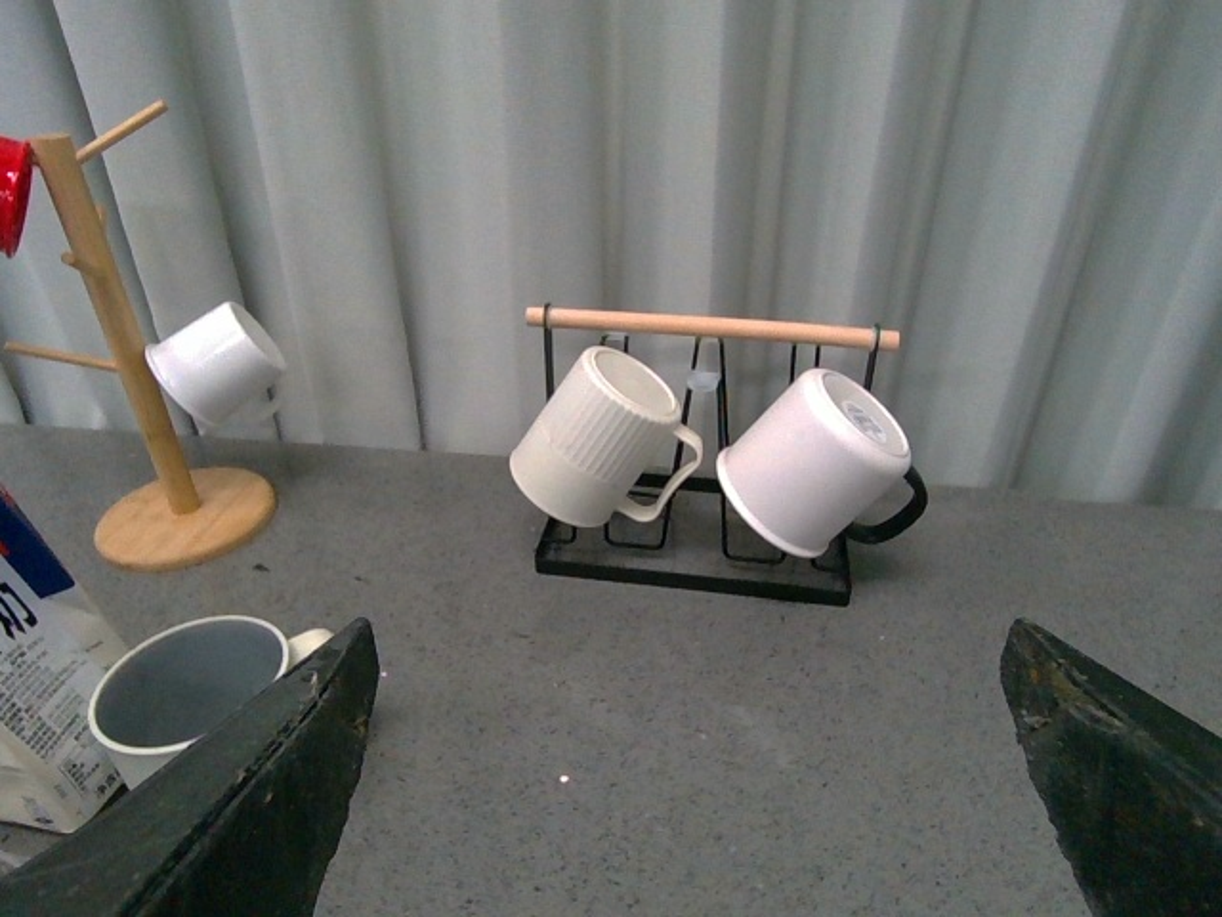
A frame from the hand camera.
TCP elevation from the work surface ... 28 cm
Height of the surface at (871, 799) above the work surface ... 0 cm
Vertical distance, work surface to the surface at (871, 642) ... 0 cm
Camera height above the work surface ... 35 cm
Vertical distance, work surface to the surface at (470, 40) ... 34 cm
